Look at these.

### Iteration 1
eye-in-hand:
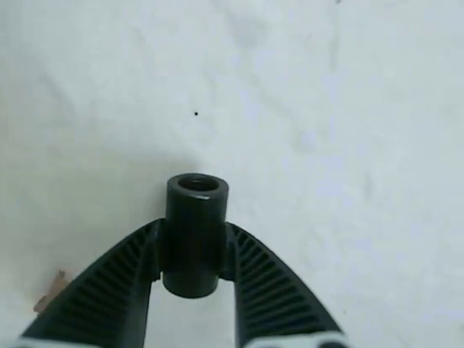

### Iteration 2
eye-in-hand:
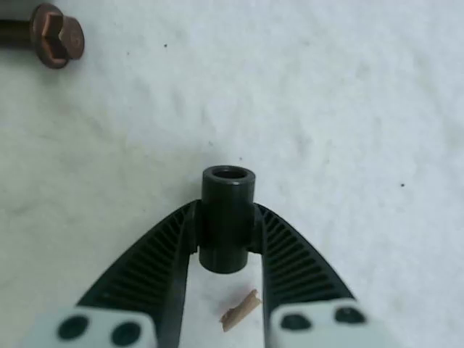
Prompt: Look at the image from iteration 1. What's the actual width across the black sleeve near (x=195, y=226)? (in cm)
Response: The real width of the black sleeve near (x=195, y=226) is roughly 2.0 cm.

